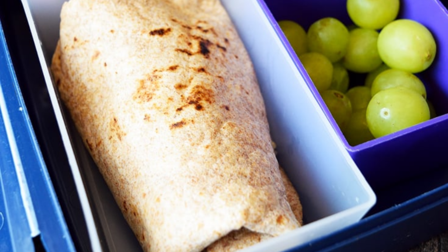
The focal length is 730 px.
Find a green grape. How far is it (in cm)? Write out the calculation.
Location: (395, 110)
Edge pixels: (366, 119), (426, 102)
Size in pixels = √((426 - 366)² + (119 - 102)²) = 62 px
Actual size ≈ 2.1 cm
Depth = focal length · actual size / size in pixels = 730 · 2.1 / 62 = 24.7 cm
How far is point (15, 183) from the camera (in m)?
0.223
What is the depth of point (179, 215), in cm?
22.1
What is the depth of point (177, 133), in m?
0.234
